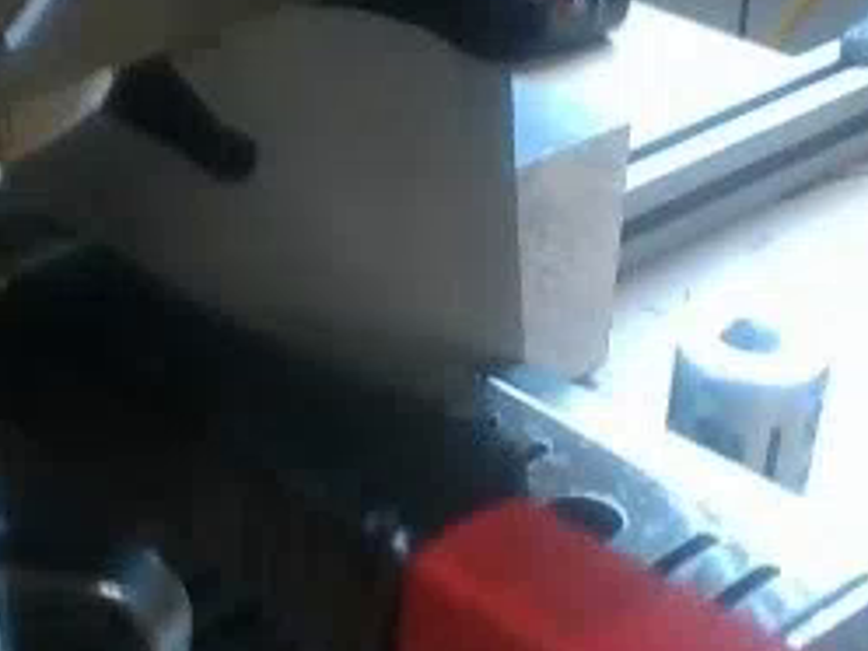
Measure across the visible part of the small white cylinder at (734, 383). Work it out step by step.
Actual span ≈ 4.1 cm
Opposite edges: (675, 354), (819, 426)
Apparent span = √((819 − 675)² + (426 − 354)²) = 161 px
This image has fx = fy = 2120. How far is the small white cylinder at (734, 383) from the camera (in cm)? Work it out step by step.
Distance = focal length × actual span ÷ apparent span = 2120 × 4.1 ÷ 161 = 54.0 cm
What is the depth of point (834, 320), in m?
0.64
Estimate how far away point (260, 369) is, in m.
0.24
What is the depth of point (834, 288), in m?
0.66
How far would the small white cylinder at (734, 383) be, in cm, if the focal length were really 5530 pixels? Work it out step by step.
Distance = focal length × actual span ÷ apparent span = 5530 × 4.1 ÷ 161 = 140.8 cm
